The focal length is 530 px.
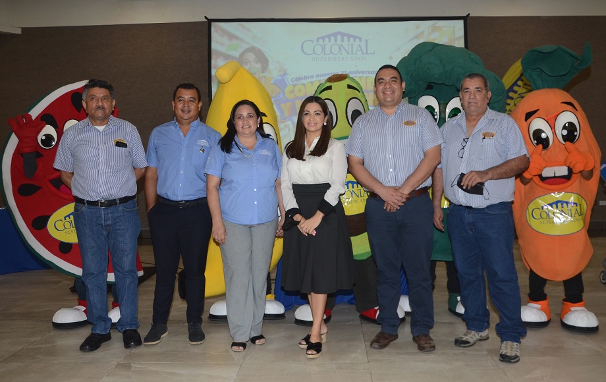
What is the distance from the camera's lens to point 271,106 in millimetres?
3658

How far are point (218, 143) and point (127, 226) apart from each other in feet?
2.35

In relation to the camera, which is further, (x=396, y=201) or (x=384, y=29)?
(x=384, y=29)

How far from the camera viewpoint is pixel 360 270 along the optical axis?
3.33 m

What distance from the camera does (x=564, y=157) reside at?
122 inches

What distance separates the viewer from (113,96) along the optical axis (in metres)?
3.05

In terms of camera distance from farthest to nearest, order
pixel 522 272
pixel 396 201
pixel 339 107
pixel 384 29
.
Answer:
pixel 384 29 → pixel 522 272 → pixel 339 107 → pixel 396 201

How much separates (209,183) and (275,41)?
4.41 metres

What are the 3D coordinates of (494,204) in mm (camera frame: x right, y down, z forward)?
(980, 69, 2689)

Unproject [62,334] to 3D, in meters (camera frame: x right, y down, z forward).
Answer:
(-1.50, 0.90, 3.28)

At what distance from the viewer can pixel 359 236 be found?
328cm

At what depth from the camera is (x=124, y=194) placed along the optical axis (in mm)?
2986

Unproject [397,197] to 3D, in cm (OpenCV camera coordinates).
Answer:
(49, 3, 271)

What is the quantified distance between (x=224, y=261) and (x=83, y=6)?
18.7 feet

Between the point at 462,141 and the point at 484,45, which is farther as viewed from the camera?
the point at 484,45

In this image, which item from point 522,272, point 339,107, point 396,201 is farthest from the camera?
point 522,272

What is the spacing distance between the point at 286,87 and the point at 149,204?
414 cm

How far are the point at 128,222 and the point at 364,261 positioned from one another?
145cm

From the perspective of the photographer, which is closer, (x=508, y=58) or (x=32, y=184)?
(x=32, y=184)

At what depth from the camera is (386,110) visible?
2887mm

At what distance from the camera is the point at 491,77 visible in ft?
11.1

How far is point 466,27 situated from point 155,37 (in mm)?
4114

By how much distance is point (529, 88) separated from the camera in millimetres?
3959
